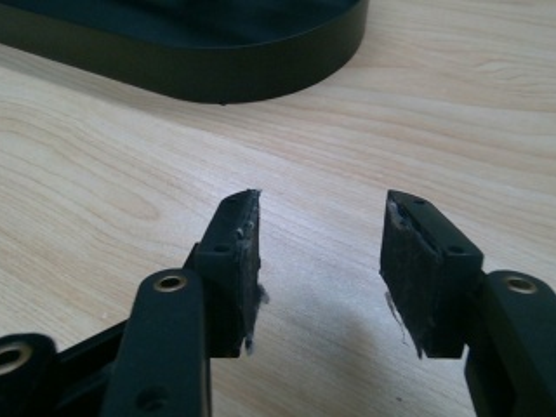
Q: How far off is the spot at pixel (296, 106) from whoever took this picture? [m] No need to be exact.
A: 0.18m
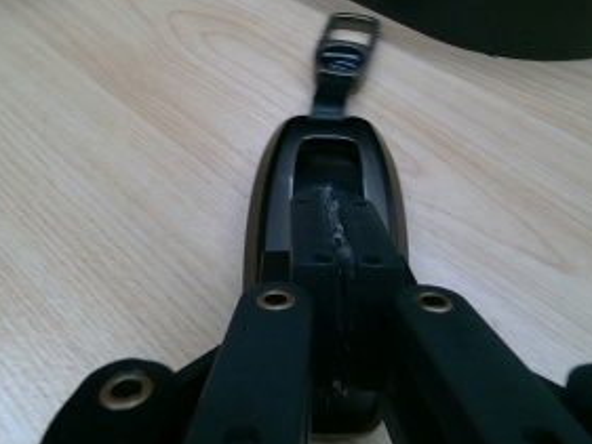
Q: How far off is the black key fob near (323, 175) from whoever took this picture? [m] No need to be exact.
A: 0.12m
